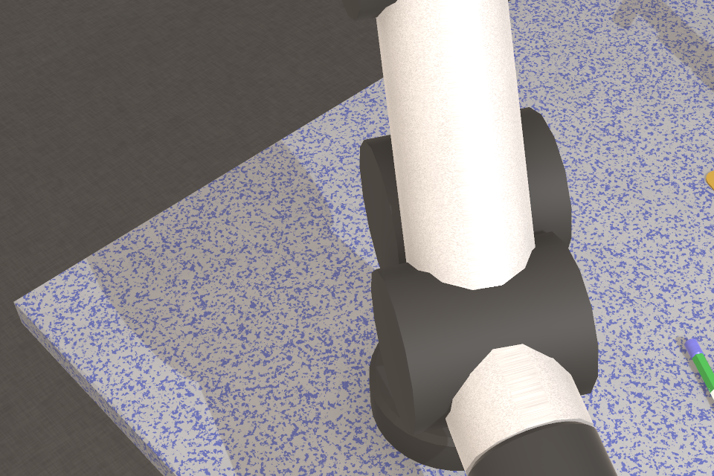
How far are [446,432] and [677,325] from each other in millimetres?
203

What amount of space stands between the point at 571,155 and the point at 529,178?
13.74 inches

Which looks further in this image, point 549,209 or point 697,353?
point 697,353

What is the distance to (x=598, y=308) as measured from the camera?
82.1cm

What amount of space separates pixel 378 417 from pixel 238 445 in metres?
0.10

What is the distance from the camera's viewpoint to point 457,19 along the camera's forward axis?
0.55 meters

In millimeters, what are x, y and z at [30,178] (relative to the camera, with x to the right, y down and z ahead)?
(-620, -114, 2180)

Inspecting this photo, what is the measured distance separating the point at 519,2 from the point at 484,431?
633mm

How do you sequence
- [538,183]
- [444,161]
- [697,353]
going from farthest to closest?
[697,353] > [538,183] > [444,161]

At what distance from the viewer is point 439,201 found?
56.1 cm

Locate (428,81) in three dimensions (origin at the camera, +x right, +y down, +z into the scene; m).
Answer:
(0.034, -0.075, 0.554)

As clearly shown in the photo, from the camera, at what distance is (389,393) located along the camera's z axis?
0.73 meters

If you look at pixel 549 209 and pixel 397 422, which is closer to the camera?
pixel 549 209

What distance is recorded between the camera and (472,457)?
546 mm

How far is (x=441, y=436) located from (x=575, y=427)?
18.3 centimetres

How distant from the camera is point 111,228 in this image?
2.08m

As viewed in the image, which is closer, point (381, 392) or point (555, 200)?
point (555, 200)

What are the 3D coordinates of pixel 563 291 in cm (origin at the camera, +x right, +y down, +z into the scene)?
(10.1, 2.6, 56.3)

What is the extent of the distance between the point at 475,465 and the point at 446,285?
8.8 centimetres

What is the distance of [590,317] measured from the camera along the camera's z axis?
0.56 metres

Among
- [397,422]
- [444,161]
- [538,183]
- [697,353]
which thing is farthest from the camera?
[697,353]

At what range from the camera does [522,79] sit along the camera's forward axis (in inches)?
39.53

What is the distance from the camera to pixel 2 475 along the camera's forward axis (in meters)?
1.72
